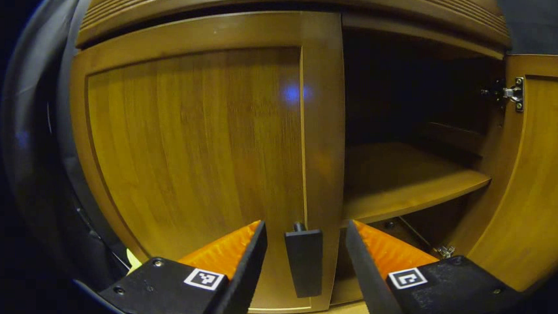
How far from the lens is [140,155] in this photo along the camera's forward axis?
151mm

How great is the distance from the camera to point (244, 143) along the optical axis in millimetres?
152

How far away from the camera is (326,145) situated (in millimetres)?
154

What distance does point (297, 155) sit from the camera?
6.20 inches

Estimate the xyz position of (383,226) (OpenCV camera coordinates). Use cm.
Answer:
(28.3, 23.5, 50.9)

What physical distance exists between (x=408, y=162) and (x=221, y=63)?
1.124 feet

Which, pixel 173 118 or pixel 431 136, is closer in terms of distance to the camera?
pixel 173 118

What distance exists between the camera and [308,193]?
0.554 ft

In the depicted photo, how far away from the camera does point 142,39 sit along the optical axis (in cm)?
11.1

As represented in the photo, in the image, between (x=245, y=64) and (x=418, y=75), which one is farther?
(x=418, y=75)

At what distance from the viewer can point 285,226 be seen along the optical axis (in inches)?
7.22

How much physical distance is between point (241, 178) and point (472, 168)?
350 millimetres

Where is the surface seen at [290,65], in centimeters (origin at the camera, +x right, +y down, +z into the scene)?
(0.6, -7.1, 13.0)

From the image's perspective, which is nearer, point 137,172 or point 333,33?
point 333,33

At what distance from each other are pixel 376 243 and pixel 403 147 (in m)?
0.369

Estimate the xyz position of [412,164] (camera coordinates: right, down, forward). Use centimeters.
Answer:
(22.6, 2.2, 30.7)

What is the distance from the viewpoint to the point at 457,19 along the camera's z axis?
0.100 metres

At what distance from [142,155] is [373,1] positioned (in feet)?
0.772

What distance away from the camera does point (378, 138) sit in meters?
0.459

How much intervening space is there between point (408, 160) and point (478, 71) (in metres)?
0.219

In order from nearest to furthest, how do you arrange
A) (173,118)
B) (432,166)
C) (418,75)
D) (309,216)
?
(173,118) < (309,216) < (432,166) < (418,75)

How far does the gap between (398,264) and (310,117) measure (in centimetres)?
12.0

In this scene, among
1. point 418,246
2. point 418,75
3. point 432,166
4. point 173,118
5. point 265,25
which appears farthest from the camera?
point 418,246
